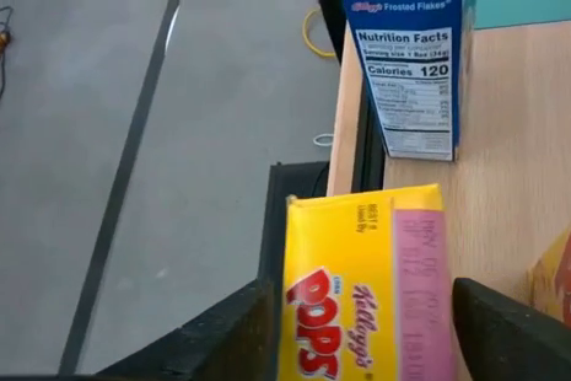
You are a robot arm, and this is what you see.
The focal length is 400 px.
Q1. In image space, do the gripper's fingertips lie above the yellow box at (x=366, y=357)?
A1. Yes.

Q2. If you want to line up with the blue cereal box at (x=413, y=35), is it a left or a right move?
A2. It's right for the blue cereal box at (x=413, y=35).

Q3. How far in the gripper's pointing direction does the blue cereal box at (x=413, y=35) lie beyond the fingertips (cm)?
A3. About 6.3 centimeters, forward only.

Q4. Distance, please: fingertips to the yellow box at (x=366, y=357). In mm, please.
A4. Around 24 millimeters to the yellow box at (x=366, y=357).

